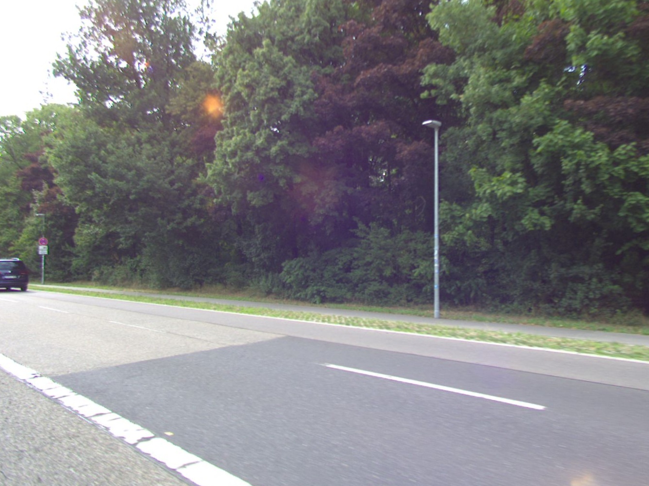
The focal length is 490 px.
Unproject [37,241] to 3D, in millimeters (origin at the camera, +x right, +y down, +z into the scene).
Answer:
(-25288, -58, 44072)

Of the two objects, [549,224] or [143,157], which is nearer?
[549,224]

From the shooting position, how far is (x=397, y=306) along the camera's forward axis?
1687 cm

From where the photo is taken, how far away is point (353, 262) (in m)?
19.0

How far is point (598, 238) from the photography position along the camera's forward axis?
508 inches

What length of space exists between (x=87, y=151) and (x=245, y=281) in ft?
36.2

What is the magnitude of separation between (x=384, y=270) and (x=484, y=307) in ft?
12.6

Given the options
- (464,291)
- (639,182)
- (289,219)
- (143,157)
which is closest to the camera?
(639,182)

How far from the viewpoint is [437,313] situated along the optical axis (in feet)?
44.1

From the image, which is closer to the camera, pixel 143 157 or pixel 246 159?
pixel 246 159

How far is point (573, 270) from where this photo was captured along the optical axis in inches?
504

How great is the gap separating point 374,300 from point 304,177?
5.12 m

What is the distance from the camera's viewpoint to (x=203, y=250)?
27.7m

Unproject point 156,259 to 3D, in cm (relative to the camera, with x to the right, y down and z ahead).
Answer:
(-961, 95, 2836)

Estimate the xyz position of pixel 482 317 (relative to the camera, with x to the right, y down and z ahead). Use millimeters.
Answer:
(4427, 2031, 13396)

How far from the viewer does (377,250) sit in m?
18.2

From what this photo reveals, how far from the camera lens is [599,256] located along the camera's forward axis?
11.9 m

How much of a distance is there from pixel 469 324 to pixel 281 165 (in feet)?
29.4

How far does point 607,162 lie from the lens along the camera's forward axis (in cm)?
1071

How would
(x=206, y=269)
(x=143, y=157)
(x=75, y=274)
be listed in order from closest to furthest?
(x=143, y=157), (x=206, y=269), (x=75, y=274)

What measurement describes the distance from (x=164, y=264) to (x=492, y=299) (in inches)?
773

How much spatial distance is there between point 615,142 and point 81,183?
86.1 ft
